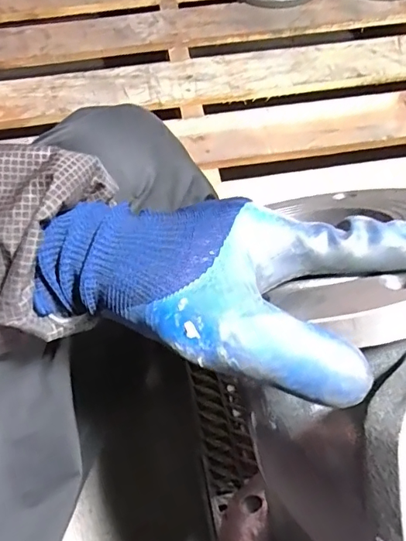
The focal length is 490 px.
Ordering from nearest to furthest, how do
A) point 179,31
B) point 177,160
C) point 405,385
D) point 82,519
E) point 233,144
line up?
1. point 405,385
2. point 177,160
3. point 82,519
4. point 233,144
5. point 179,31

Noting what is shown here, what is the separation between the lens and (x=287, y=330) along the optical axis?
0.192 meters

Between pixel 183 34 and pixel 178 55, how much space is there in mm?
38

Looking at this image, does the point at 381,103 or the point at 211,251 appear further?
the point at 381,103

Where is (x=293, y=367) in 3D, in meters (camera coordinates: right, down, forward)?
(0.034, 0.035, 0.190)

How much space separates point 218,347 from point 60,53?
80.3 cm

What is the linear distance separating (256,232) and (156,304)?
0.054 meters

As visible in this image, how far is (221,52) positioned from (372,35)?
0.277 meters

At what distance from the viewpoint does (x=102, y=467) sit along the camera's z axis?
0.666m

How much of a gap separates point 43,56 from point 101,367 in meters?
0.554

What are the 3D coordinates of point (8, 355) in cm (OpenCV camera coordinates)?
(-11.7, 5.0, 30.1)

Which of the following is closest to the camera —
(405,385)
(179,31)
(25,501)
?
(405,385)

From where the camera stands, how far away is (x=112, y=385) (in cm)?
68.5

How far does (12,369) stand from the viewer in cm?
30.4

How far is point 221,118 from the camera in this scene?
0.735 metres

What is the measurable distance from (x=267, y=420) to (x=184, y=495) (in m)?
0.434

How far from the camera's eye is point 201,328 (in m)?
0.198

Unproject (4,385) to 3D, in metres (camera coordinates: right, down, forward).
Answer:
(-0.120, 0.068, 0.305)

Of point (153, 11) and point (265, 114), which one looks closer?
point (265, 114)

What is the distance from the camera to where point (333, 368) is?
18.8 centimetres

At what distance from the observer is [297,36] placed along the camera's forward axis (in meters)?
0.827

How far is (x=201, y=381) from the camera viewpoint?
0.514 m

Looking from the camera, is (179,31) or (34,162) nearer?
(34,162)
